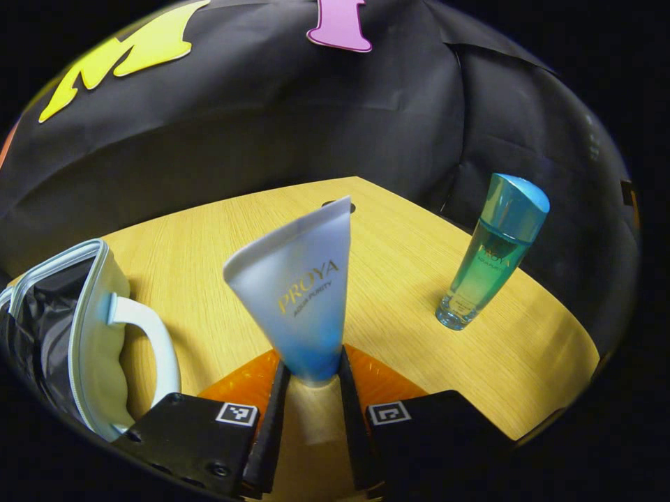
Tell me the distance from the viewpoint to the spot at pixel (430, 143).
Around 52.4 centimeters.
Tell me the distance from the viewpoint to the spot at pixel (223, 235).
Around 26.6 centimeters.
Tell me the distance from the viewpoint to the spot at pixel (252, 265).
Around 6.5 centimeters.
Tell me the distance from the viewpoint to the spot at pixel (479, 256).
Around 11.9 centimeters.
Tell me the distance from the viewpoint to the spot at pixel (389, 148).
Around 47.5 centimeters.
